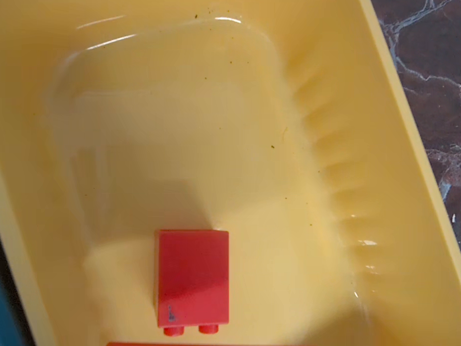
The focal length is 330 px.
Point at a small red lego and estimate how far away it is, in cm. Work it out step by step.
Position in the image: (193, 277)
Opposite edges: (158, 280), (229, 280)
Span in pixels = 229 - 158 = 71 px
Real span ~ 3.1 cm
Depth = focal length * real span / span in pixels = 330 * 3.1 / 71 = 14.4 cm
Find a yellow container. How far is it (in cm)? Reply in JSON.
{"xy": [405, 138], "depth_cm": 14.6}
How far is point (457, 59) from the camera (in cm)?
24.7
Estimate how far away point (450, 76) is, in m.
0.243
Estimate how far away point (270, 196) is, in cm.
19.5
